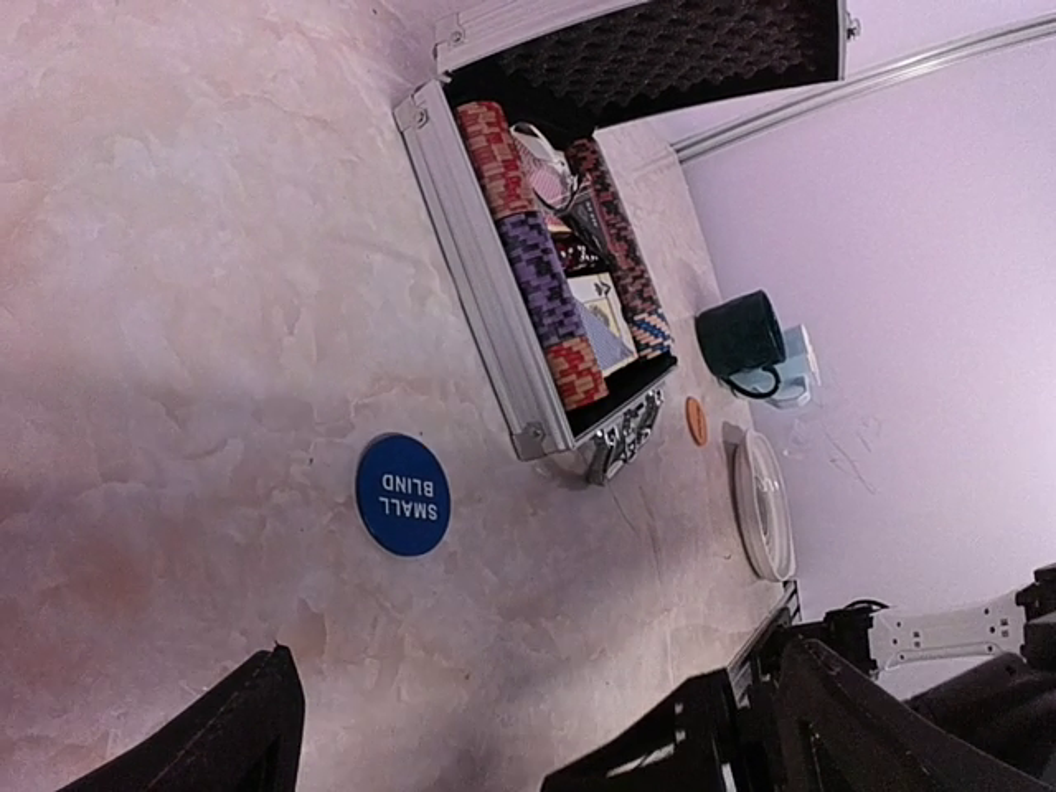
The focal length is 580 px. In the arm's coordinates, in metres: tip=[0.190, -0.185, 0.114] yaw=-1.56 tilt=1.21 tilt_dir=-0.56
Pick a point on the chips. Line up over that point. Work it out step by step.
Chips: at (532, 273)
Where the gripper would land: (241, 658)
Error right in the image ~ 0.104 m
Error up in the image ~ 0.187 m
Image right, in the arm's axes = (cos(yaw), sin(yaw)) = (cos(-1.56), sin(-1.56)) = (0.011, -1.000)
Image up, in the arm's axes = (-sin(yaw), cos(yaw)) = (1.000, 0.011)
Move = error right * image right + error up * image up = 0.104 * (0.011, -1.000) + 0.187 * (1.000, 0.011) = (0.188, -0.102) m
Goal = tip + move = (0.190, -0.185) + (0.188, -0.102) = (0.378, -0.287) m
Distance to move = sqrt(0.188**2 + (-0.102)**2) = 0.214 m
Lined up before the move (within 0.02 m)? 0.214 >= 0.02, so no
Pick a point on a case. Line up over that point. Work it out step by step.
Case: at (476, 281)
Where the gripper would land: (241, 658)
Error right in the image ~ 0.088 m
Error up in the image ~ 0.183 m
Image right, in the arm's axes = (cos(yaw), sin(yaw)) = (cos(-1.56), sin(-1.56)) = (0.011, -1.000)
Image up, in the arm's axes = (-sin(yaw), cos(yaw)) = (1.000, 0.011)
Move = error right * image right + error up * image up = 0.088 * (0.011, -1.000) + 0.183 * (1.000, 0.011) = (0.184, -0.086) m
Goal = tip + move = (0.190, -0.185) + (0.184, -0.086) = (0.374, -0.271) m
Distance to move = sqrt(0.184**2 + (-0.086)**2) = 0.203 m
Lined up before the move (within 0.02 m)? 0.203 >= 0.02, so no
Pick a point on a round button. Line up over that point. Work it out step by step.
Round button: at (403, 494)
Where the gripper would land: (241, 658)
Error right in the image ~ 0.062 m
Error up in the image ~ 0.069 m
Image right, in the arm's axes = (cos(yaw), sin(yaw)) = (cos(-1.56), sin(-1.56)) = (0.011, -1.000)
Image up, in the arm's axes = (-sin(yaw), cos(yaw)) = (1.000, 0.011)
Move = error right * image right + error up * image up = 0.062 * (0.011, -1.000) + 0.069 * (1.000, 0.011) = (0.070, -0.061) m
Goal = tip + move = (0.190, -0.185) + (0.070, -0.061) = (0.260, -0.246) m
Distance to move = sqrt(0.070**2 + (-0.061)**2) = 0.093 m
Lined up before the move (within 0.02 m)? 0.093 >= 0.02, so no
